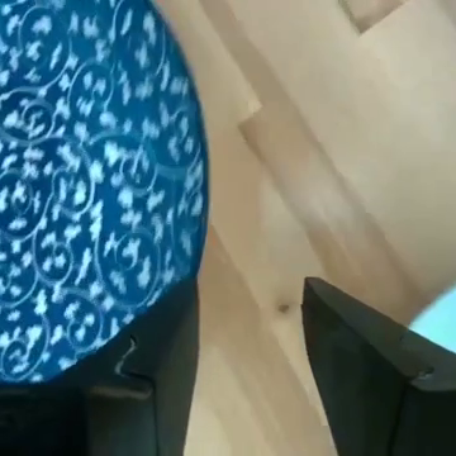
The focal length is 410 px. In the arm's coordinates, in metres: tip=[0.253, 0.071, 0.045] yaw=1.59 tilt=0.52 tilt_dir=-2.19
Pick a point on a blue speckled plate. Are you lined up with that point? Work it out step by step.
Blue speckled plate: at (34, 191)
Going straight down, the gripper lands at: (311, 267)
Offset right in the image: about -0.119 m
Offset up in the image: about 0.029 m
Image right, in the arm's axes = (cos(yaw), sin(yaw)) = (cos(1.59), sin(1.59)) = (-0.019, 1.000)
Image up, in the arm's axes = (-sin(yaw), cos(yaw)) = (-1.000, -0.019)
Move = offset right * image right + offset up * image up = -0.119 * (-0.019, 1.000) + 0.029 * (-1.000, -0.019) = (-0.027, -0.120) m
Goal = tip + move = (0.253, 0.071) + (-0.027, -0.120) = (0.226, -0.049) m
Length of the move = sqrt((-0.027)^2 + (-0.120)^2) = 0.123 m
Lined up (within 0.02 m)? 0.123 >= 0.02, so no
